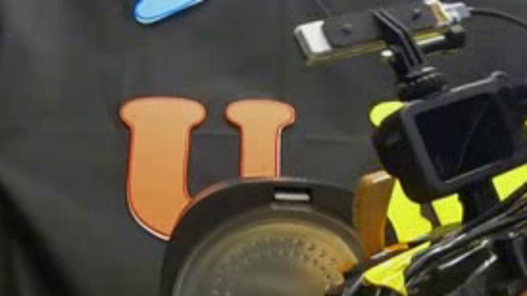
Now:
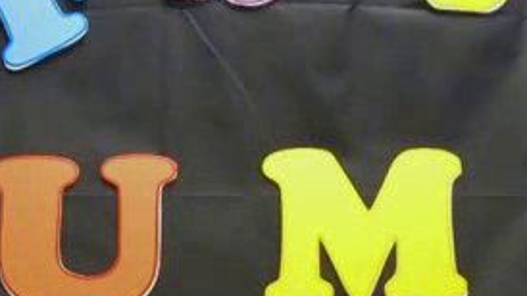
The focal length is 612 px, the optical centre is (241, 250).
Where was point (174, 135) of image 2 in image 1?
[291, 85]
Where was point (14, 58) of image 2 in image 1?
[145, 13]
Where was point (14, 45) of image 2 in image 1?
[145, 1]
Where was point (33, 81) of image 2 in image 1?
[162, 34]
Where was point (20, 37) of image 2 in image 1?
out of view
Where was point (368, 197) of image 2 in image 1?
hidden
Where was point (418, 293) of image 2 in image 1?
hidden
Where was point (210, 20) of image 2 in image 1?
out of view
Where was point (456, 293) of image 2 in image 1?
out of view
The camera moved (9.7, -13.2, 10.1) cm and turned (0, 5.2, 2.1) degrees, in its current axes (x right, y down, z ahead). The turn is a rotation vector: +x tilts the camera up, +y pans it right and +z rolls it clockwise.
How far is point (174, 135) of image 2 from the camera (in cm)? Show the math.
Match in image 1: (291, 85)
Lens distortion: too large to triangulate
Depth ≈ 102.1 cm
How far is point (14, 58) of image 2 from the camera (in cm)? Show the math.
Match in image 1: (145, 13)
Lens distortion: too large to triangulate
Depth ≈ 99.8 cm
